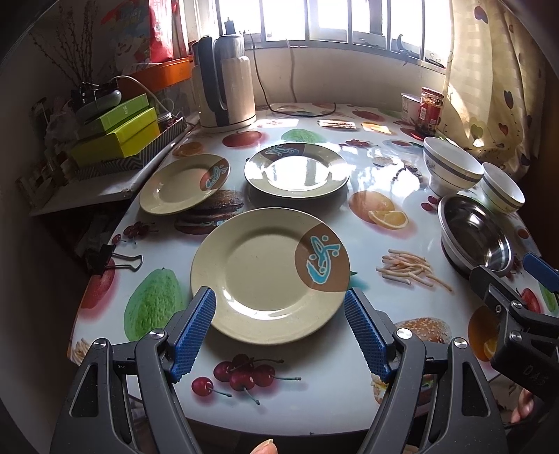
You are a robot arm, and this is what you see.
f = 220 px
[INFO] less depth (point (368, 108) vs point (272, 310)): point (272, 310)
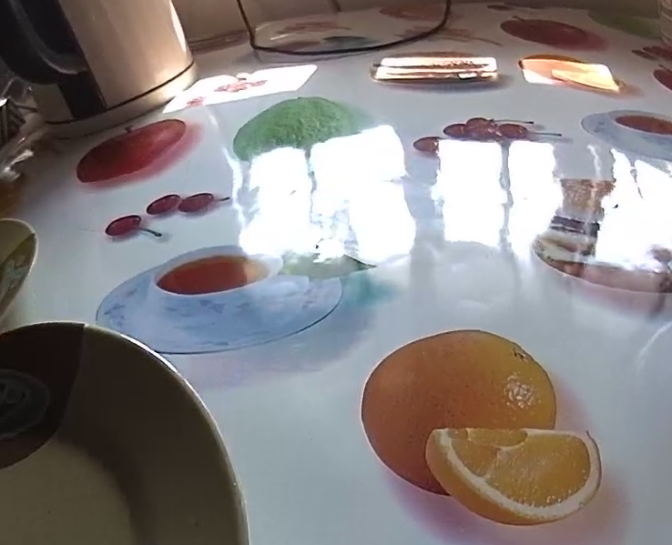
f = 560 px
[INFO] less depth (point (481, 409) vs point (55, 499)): point (55, 499)
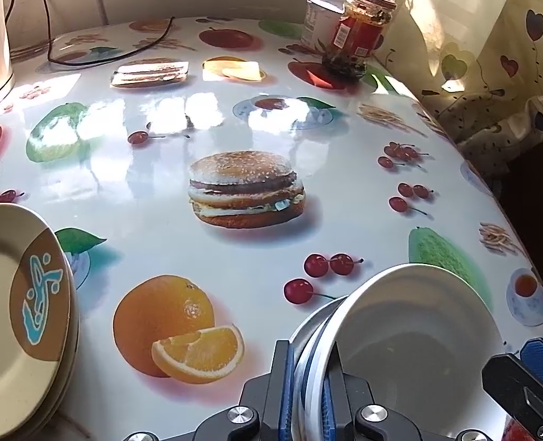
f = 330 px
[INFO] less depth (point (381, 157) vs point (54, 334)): point (54, 334)
